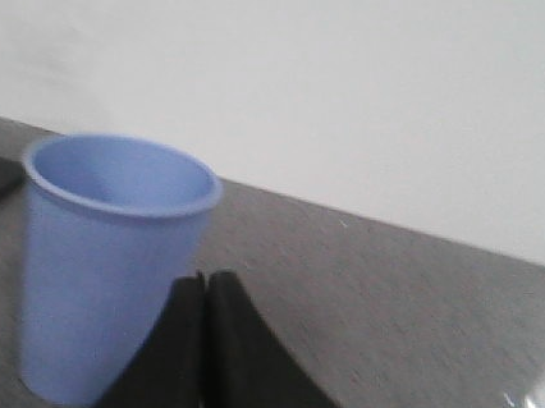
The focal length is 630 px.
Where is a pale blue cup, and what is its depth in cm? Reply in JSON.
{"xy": [131, 241], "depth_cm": 24.4}
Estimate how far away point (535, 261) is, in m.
0.534
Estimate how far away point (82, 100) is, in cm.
55.9
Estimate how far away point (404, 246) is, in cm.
51.2
